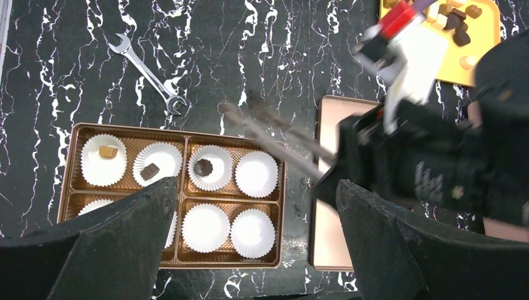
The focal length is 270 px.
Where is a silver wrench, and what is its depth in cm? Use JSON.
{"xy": [123, 50], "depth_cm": 45.7}
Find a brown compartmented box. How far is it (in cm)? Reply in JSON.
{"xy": [82, 193], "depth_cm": 39.3}
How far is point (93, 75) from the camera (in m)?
0.446
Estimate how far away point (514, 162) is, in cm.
12.7
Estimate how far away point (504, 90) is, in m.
0.111
